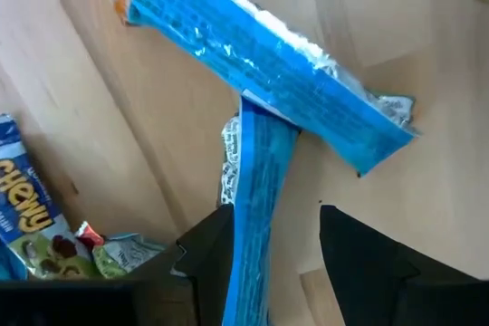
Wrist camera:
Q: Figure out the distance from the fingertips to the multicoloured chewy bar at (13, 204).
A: 11.1 centimetres
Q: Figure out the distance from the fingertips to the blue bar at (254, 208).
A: 1.3 centimetres
